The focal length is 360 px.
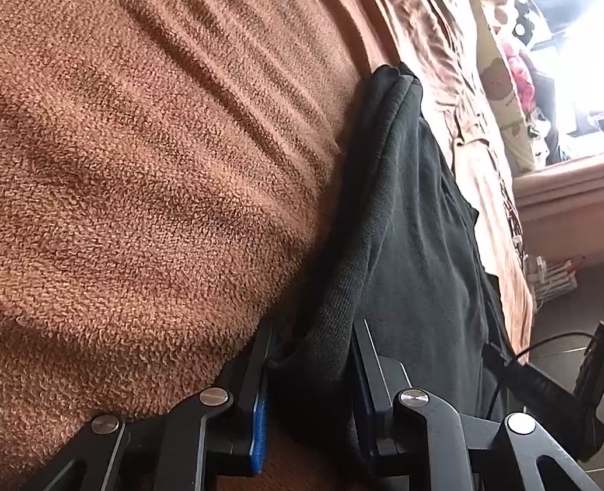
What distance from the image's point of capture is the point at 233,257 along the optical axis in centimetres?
10.7

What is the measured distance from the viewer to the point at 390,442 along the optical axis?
0.218ft

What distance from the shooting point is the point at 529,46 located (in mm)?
1644

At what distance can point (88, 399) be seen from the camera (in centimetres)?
6.2

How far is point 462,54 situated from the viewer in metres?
0.866

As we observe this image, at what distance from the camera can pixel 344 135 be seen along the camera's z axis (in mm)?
198

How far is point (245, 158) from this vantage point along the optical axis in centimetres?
12.2

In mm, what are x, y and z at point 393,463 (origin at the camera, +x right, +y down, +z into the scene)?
(19, 46, 64)

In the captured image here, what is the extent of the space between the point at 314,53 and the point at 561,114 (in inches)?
86.94

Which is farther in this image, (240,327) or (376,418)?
(240,327)

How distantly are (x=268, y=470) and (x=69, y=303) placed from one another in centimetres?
7.6

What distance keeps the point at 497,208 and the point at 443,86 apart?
32.3cm

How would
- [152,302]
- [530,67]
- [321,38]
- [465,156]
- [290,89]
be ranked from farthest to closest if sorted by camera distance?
[530,67]
[465,156]
[321,38]
[290,89]
[152,302]

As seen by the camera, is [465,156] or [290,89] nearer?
[290,89]

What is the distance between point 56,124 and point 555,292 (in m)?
2.276

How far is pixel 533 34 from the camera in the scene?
1.577 metres

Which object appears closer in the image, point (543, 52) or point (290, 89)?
point (290, 89)

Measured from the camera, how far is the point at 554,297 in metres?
1.745

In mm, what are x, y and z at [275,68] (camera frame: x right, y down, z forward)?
(-13, -82, 152)

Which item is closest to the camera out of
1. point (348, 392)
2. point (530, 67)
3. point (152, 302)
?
point (152, 302)

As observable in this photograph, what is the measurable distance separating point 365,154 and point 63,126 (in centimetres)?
15.4

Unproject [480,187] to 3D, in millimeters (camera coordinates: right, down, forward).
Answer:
(340, -108, 618)

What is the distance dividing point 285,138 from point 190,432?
11.9 centimetres
